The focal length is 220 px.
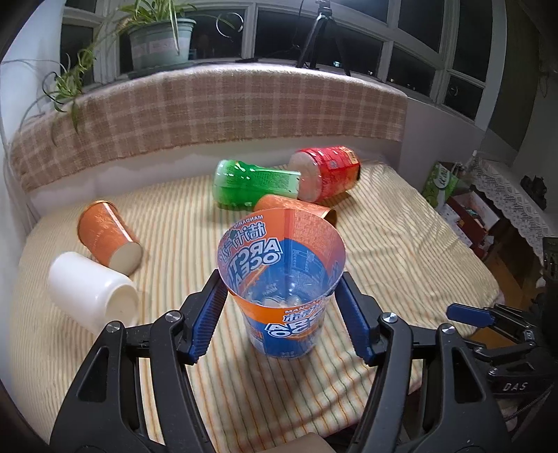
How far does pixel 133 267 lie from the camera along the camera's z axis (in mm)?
211

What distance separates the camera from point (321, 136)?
1.343ft

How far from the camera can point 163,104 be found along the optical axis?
0.875 feet

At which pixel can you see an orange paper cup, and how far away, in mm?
(108, 237), 179 mm

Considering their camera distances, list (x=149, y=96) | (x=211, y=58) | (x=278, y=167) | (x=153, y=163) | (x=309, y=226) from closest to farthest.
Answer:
(x=309, y=226) < (x=149, y=96) < (x=153, y=163) < (x=278, y=167) < (x=211, y=58)

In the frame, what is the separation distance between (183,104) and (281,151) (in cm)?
20.7

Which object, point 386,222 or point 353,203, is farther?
point 353,203

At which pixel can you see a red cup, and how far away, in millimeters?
(324, 174), 283 millimeters

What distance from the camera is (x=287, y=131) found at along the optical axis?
0.377m

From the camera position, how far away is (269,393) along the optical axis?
140mm

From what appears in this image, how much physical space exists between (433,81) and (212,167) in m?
1.974

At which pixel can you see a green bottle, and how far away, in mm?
[251,185], 277 mm

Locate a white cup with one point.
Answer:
[91, 293]

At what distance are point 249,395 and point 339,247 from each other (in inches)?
5.89

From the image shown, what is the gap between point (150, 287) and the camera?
202mm

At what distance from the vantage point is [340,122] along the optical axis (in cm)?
39.8

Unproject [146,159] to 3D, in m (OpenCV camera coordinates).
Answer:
(-0.236, -0.110, 0.319)

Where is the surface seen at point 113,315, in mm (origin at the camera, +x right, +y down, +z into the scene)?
(-143, 82, 130)

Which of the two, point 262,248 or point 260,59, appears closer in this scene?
point 262,248

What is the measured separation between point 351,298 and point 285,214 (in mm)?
64

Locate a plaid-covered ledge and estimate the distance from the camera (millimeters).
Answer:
(209, 112), 305 millimeters

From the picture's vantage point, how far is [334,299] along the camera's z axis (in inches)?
8.59

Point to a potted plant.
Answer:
[160,38]
